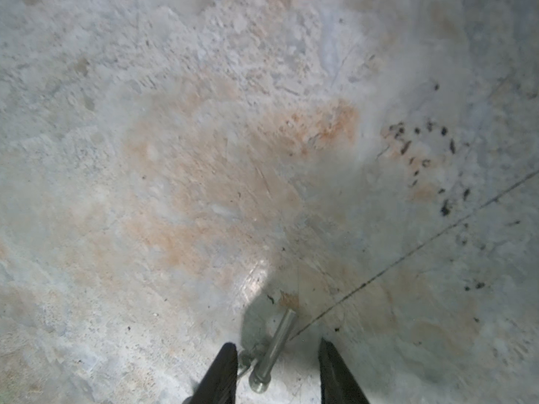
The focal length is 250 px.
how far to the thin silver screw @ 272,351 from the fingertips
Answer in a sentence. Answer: The fingertips are 0.007 m from the thin silver screw @ 272,351.
